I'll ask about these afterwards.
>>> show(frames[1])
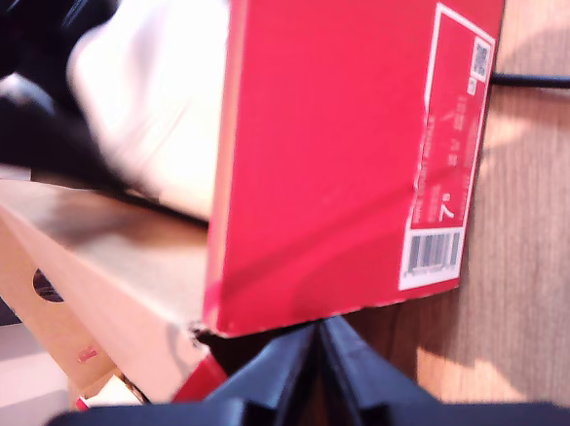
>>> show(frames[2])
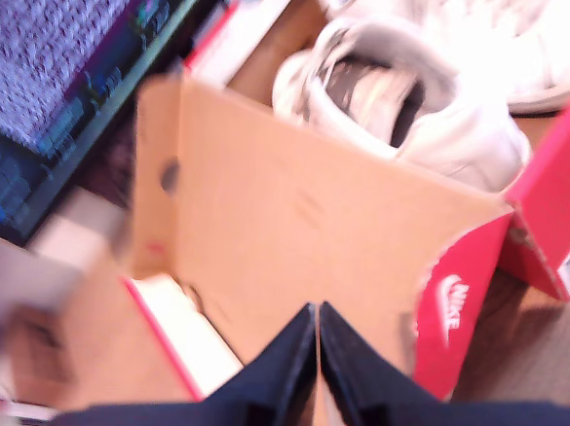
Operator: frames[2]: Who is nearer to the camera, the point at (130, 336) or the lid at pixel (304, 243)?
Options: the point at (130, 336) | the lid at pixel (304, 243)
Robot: the lid at pixel (304, 243)
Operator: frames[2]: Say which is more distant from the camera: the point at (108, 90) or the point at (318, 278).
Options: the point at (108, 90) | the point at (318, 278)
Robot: the point at (108, 90)
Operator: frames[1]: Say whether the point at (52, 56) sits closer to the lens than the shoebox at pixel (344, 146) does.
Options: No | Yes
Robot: No
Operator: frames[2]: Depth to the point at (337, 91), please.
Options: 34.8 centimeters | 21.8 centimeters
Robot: 34.8 centimeters
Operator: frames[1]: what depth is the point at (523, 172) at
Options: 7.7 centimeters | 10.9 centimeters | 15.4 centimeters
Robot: 15.4 centimeters
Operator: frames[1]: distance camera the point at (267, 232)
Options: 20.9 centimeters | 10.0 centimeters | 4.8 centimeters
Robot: 10.0 centimeters
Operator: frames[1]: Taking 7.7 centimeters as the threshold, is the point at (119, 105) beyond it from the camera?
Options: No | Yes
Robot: Yes
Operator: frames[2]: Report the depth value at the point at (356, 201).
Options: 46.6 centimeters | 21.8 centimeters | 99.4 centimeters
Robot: 21.8 centimeters
